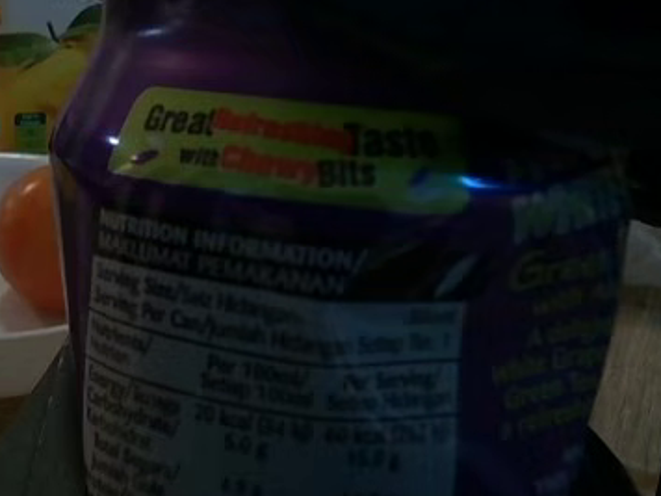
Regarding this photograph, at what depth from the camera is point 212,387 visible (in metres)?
0.056

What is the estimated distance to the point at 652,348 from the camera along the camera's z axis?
0.423 meters

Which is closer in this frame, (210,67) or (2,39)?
(210,67)

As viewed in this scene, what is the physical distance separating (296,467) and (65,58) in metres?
0.408

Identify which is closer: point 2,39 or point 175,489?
point 175,489

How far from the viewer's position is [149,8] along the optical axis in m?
0.060

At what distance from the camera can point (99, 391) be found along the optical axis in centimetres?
6.0

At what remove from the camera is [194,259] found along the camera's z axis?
55mm

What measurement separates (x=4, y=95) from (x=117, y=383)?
396 millimetres

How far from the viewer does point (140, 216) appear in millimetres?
55

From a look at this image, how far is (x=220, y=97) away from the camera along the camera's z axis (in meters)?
0.057

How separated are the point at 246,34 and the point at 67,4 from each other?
0.394 m

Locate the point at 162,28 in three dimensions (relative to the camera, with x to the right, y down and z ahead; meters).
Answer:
(-0.014, -0.018, 0.059)

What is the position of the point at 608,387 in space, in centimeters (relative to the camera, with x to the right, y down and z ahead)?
(13.2, 6.7, 37.9)

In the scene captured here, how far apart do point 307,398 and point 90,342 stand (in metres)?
0.019

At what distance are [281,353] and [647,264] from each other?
1.409ft

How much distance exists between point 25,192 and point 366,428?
271 mm

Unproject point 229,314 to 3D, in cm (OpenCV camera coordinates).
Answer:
(-0.8, 0.5, 5.5)

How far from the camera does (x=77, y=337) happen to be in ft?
0.203

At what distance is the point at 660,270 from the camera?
1.462 ft

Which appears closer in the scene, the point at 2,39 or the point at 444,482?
the point at 444,482
